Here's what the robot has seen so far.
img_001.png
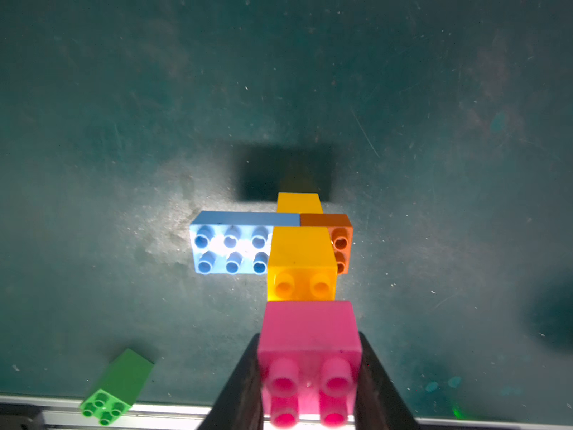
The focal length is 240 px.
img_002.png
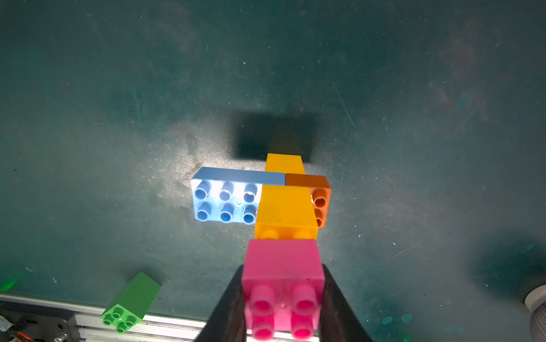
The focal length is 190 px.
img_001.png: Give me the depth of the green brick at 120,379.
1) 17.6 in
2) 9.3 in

2) 9.3 in

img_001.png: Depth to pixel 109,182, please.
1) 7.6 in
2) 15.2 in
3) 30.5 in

1) 7.6 in

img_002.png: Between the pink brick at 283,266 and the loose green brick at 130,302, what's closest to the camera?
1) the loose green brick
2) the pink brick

2) the pink brick

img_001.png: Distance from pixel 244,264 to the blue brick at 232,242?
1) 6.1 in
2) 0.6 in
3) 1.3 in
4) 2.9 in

2) 0.6 in

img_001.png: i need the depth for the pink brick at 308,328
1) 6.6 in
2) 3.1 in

2) 3.1 in

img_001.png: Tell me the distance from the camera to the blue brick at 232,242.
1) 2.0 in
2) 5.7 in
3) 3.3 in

2) 5.7 in

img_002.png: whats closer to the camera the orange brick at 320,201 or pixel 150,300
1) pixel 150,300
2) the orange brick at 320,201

2) the orange brick at 320,201

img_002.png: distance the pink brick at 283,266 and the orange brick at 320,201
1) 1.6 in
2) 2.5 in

2) 2.5 in

